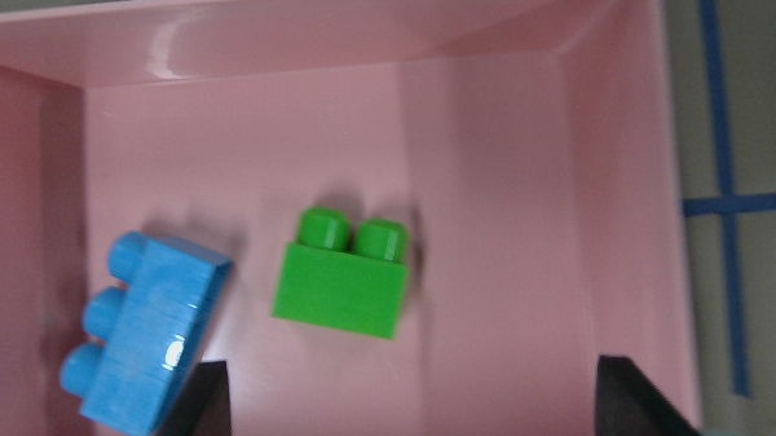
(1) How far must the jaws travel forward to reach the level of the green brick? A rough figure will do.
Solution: About 14 centimetres along the axis.
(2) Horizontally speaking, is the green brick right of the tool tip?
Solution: No
